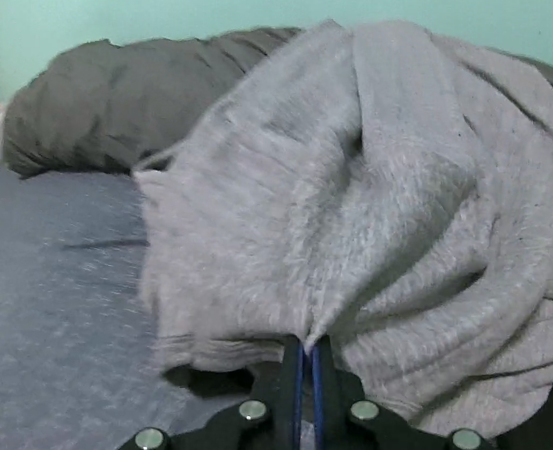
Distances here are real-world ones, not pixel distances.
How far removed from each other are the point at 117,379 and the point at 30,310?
0.167m

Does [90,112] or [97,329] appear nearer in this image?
[97,329]

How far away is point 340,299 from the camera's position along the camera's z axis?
0.138 metres

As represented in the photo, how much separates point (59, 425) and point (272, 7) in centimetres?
71.2

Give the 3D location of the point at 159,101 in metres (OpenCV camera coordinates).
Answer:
(-0.174, -0.185, 0.444)

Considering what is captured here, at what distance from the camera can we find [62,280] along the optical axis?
328 millimetres

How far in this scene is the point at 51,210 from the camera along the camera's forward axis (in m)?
0.465

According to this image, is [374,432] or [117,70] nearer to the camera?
[374,432]

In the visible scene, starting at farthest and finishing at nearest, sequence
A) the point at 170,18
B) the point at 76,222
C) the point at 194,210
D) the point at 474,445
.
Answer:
1. the point at 170,18
2. the point at 76,222
3. the point at 194,210
4. the point at 474,445

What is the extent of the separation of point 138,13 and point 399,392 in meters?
0.904

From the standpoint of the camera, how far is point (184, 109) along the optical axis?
42.5cm

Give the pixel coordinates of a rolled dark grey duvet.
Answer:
(101, 108)

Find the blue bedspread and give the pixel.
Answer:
[9, 323]

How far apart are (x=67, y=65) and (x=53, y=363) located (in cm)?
64.1

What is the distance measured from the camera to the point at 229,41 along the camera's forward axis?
50.2 cm

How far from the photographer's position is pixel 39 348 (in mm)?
254

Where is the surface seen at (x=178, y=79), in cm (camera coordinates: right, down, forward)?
(-15.1, -22.4, 45.5)

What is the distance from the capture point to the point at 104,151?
48.6 centimetres

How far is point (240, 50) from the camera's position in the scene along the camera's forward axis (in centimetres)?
47.0
